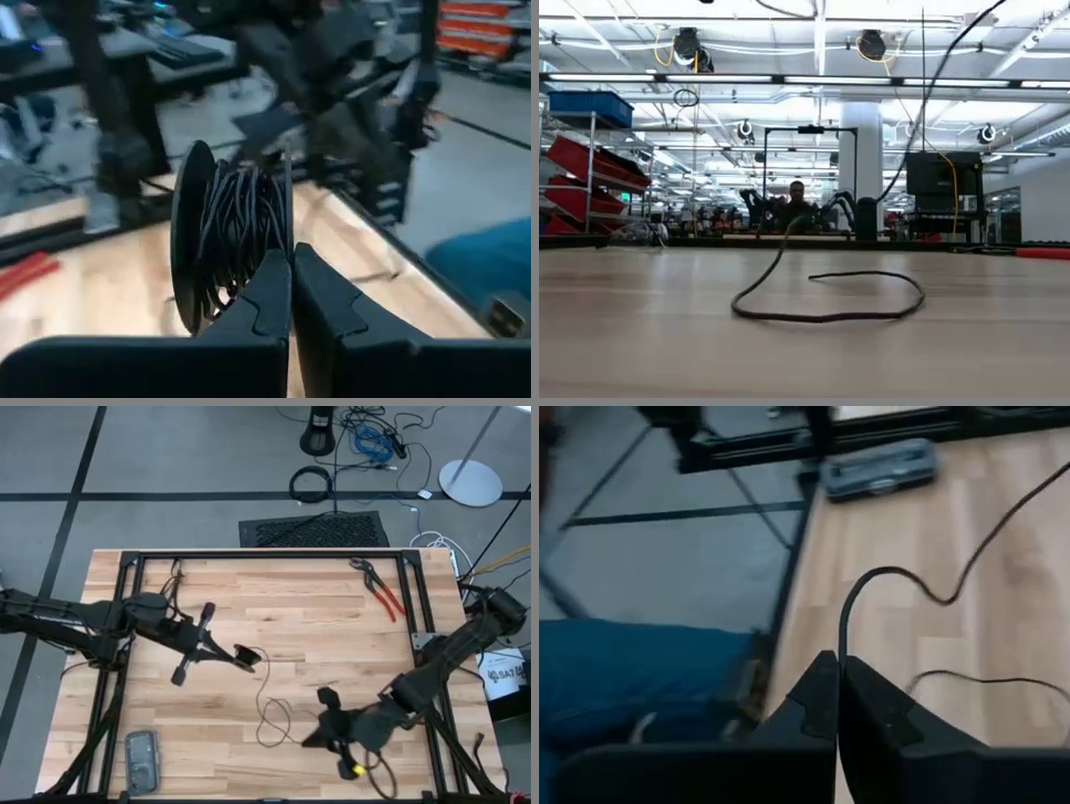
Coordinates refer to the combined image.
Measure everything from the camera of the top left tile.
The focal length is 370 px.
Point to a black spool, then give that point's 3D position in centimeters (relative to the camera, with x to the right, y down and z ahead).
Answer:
(221, 238), at (-1.6, 1.4, 12.7)

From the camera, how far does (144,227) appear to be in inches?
26.27

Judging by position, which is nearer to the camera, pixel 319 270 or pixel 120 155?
pixel 319 270

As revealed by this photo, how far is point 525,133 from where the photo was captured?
2.517 m

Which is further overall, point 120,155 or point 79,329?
point 120,155

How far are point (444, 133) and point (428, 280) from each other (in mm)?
2504

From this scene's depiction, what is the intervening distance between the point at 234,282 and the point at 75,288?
0.515 m

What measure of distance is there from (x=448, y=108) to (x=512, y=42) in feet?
3.087

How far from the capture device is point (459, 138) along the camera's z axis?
8.487 feet

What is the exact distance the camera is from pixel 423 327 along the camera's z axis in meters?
0.440

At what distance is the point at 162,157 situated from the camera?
3.535 feet

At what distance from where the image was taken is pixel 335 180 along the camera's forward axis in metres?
0.752

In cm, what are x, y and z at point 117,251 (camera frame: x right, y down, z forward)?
(-25.2, 8.9, 61.3)

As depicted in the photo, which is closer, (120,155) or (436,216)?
(120,155)

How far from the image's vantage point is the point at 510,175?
2115 millimetres

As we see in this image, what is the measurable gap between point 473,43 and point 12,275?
160.46 inches

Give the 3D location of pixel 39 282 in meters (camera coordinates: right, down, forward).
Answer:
(-0.356, 0.132, 0.563)

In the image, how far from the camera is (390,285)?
19.79 inches
